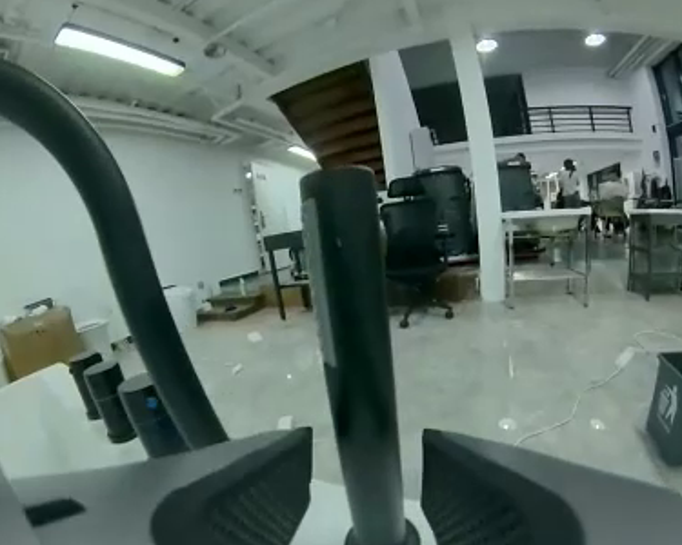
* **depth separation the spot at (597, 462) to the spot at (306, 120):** 10.8 feet
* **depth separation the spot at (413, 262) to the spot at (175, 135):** 3.0 feet
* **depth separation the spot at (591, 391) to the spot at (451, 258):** 6.1 feet
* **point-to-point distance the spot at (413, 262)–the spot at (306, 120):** 9.1 feet
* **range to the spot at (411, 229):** 8.5 feet
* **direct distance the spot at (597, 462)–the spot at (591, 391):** 1.5 feet
